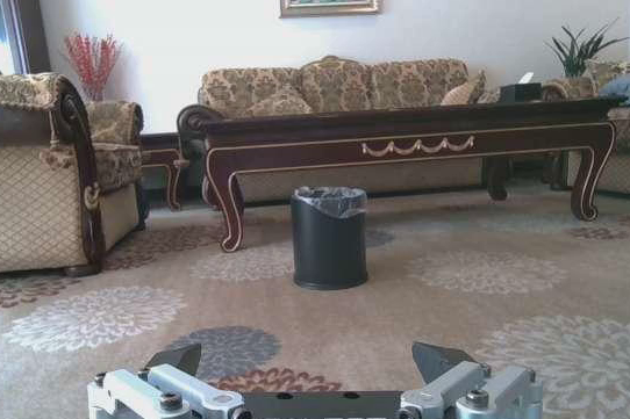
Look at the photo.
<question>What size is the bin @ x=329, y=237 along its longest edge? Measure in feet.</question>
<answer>~1.0 ft.</answer>
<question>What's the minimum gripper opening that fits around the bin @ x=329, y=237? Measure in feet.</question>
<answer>~0.7 ft.</answer>
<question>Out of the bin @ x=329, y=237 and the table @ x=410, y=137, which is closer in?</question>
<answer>The bin.</answer>
